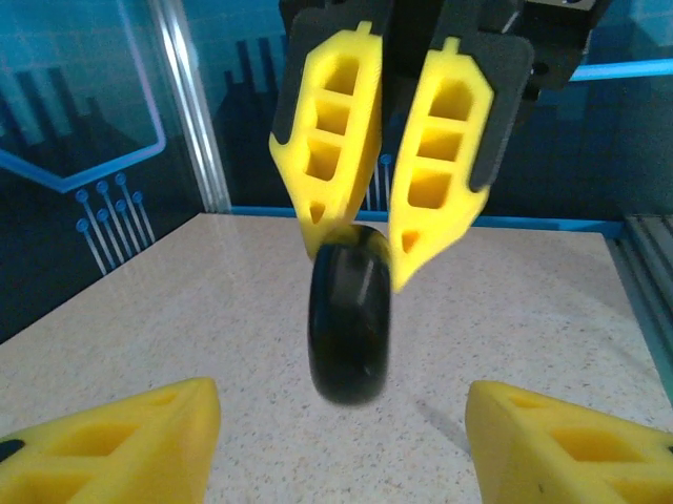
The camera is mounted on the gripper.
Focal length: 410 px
From the lens, pixel (93, 422) is about 6.9cm away.
The camera sees pixel (77, 374) at a depth of 43.9cm.
From the lens, pixel (277, 452) is about 32.9cm away.
